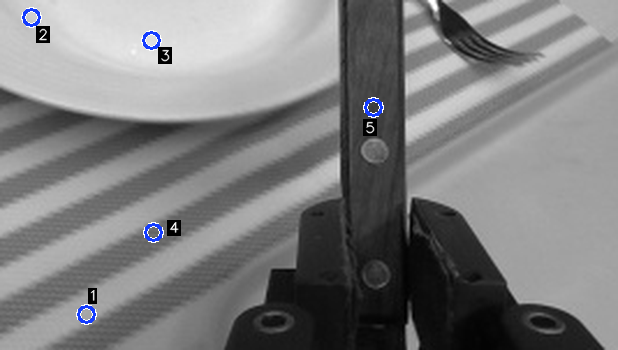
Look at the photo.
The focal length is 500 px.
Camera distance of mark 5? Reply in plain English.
Measured from the camera, mark 5 is 10.0 cm away.
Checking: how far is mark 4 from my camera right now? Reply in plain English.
By my estimate, mark 4 is 18.8 cm from the camera.
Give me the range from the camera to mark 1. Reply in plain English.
In this image, the depth of mark 1 is roughly 16.8 cm.
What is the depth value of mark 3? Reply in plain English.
From where the picture was taken, mark 3 is about 23.5 cm away.
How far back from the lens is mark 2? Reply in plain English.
Mark 2 has a depth from the camera of 22.2 cm.
